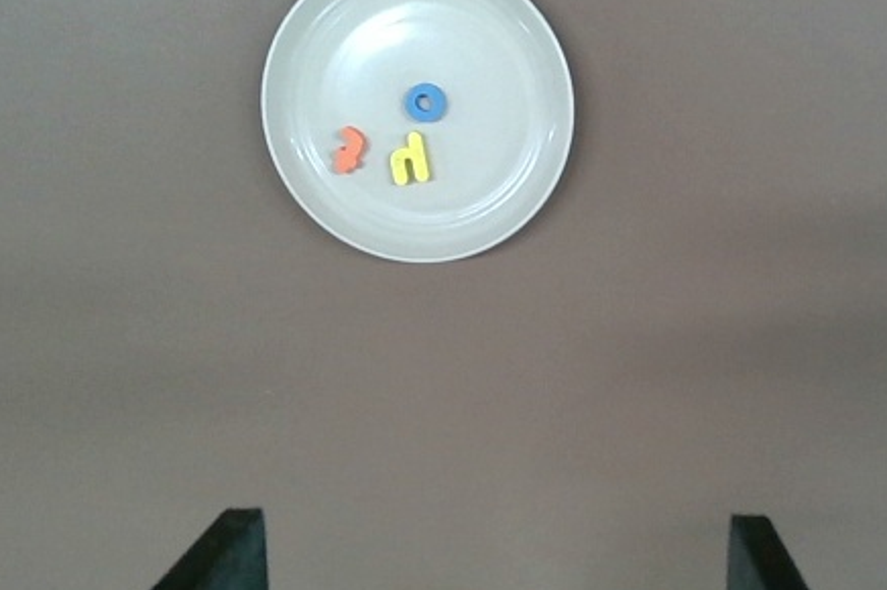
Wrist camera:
In the gripper's frame of reference, is the beige plate @ (483,62) up or down from the jaws' axis, and how much? (Unit: centimeters) Answer: In the gripper frame, the vertical correction needed to align with the beige plate @ (483,62) is 13.8 cm up.
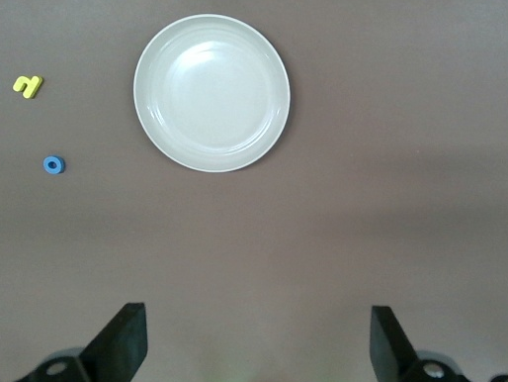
In the gripper's frame of reference, is the beige plate @ (211,92) up or down from the jaws' axis, and how much? (Unit: centimeters) Answer: In the gripper frame, the vertical correction needed to align with the beige plate @ (211,92) is 12.8 cm up.
